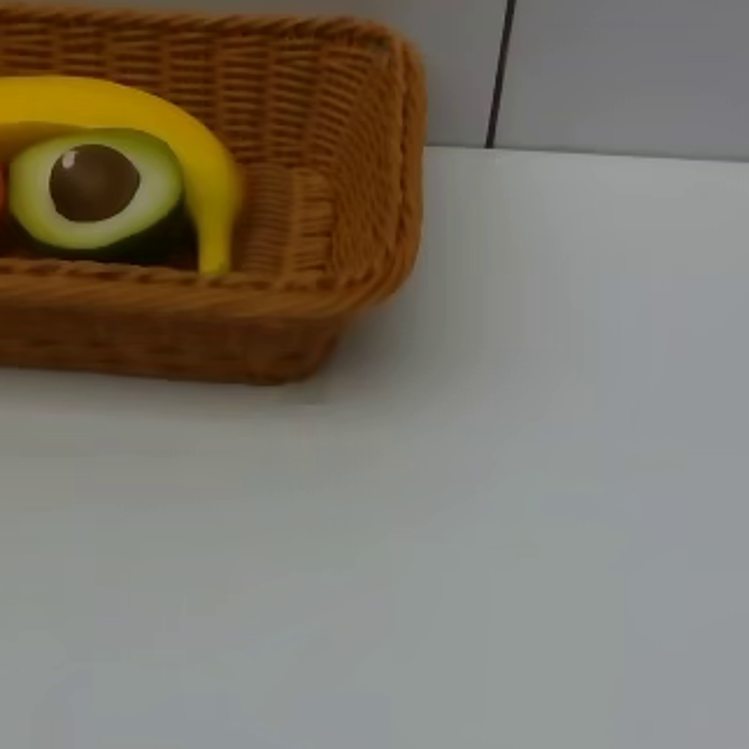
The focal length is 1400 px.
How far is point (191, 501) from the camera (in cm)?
52.0
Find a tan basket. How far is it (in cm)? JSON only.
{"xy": [312, 98], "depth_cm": 63.3}
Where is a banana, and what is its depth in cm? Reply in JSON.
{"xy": [17, 110], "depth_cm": 60.3}
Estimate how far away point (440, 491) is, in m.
0.523
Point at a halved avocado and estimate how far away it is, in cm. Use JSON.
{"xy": [98, 191], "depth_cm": 55.6}
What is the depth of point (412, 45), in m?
0.602
